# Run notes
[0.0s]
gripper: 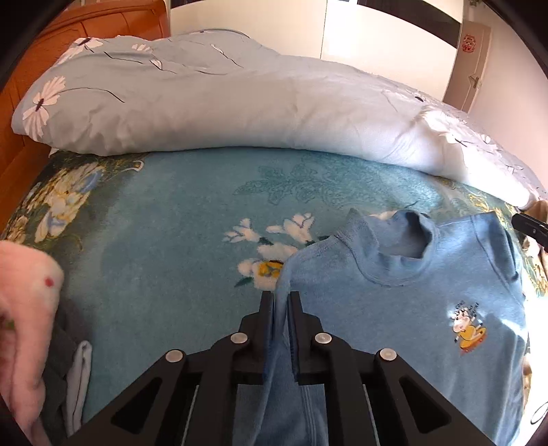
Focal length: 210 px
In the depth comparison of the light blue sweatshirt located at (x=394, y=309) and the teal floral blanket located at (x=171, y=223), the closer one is the light blue sweatshirt.
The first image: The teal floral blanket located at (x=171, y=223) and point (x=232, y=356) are 0.181 m apart.
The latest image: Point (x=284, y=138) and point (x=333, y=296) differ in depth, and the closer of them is point (x=333, y=296).
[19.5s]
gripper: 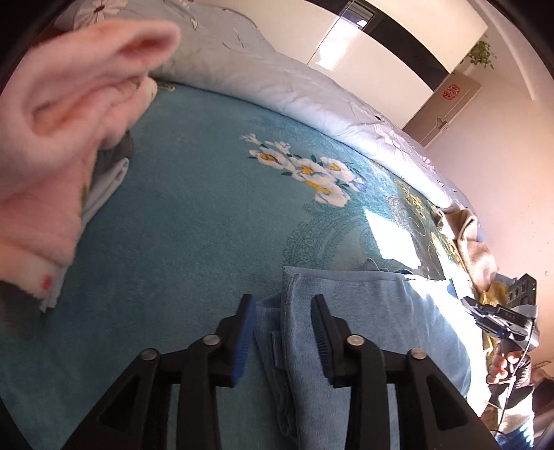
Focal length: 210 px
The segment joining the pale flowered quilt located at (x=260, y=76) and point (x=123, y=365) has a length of 0.509 m.
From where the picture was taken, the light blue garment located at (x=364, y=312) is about 0.179 m away.
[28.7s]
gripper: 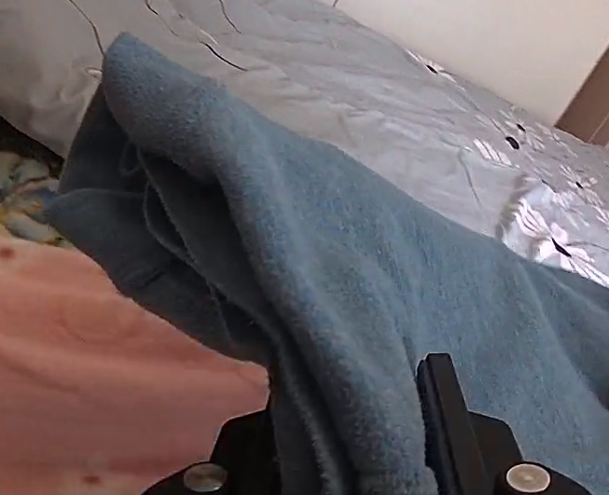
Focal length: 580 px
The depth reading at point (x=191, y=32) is 0.801 m.
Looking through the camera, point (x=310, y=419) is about 0.094 m away.
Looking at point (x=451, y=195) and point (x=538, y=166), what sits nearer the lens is point (x=451, y=195).
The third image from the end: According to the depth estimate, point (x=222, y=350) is 0.068 m from the camera.
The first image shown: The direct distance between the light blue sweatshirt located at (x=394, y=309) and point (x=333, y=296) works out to 0.056 m.
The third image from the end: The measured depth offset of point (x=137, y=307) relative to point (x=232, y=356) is 0.086 m.
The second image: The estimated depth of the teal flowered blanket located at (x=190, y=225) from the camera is 0.174 m.
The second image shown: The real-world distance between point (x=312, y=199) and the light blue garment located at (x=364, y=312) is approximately 0.160 m.
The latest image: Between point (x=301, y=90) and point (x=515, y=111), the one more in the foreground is point (x=301, y=90).
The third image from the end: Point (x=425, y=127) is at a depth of 0.266 m.
